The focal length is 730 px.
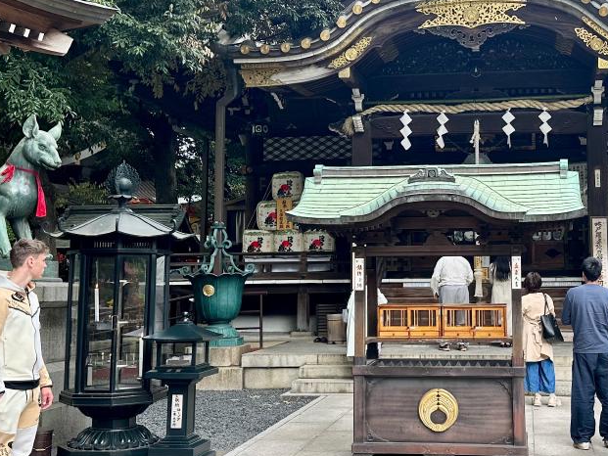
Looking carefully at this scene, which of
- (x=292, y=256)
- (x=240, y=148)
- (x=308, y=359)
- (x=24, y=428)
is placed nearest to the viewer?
(x=24, y=428)

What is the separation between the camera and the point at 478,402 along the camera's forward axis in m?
6.54

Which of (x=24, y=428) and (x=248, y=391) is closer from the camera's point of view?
(x=24, y=428)

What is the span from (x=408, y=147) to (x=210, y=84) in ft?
13.3

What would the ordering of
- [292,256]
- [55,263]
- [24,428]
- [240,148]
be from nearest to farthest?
1. [24,428]
2. [55,263]
3. [292,256]
4. [240,148]

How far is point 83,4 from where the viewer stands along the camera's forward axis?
6.80m

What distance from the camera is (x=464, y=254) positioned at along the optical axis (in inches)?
264

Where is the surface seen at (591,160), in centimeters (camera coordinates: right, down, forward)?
(523, -122, 1259)

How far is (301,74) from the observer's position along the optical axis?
42.6 ft

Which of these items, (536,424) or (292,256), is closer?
(536,424)

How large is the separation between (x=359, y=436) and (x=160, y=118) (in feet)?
38.1

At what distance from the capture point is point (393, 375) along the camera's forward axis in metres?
6.67

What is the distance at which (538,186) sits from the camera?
7.29 m

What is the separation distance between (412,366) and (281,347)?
19.9ft

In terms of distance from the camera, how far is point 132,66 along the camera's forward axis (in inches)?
476

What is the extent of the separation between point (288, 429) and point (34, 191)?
3718mm

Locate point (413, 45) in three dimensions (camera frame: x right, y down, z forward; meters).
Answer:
(2.12, -3.53, 13.75)

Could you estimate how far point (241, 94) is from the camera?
14774 millimetres

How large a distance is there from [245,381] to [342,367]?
1558 millimetres

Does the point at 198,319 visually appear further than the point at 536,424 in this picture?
Yes

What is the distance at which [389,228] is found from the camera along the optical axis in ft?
23.3

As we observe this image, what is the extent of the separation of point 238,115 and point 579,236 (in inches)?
297

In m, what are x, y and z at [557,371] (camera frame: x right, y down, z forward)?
(3.68, 2.09, 10.20)
